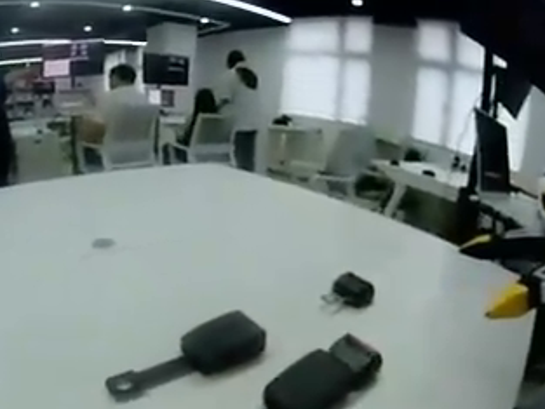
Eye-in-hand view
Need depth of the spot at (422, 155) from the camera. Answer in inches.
I'd say 182.1 inches.
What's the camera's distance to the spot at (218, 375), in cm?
Roughly 30.9 centimeters from the viewpoint.
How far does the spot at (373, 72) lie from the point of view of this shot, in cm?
Looks like 500.9 centimeters.
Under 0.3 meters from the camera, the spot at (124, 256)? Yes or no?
no
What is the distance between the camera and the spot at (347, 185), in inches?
Maybe 124.1 inches.
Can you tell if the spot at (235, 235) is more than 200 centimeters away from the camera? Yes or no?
no
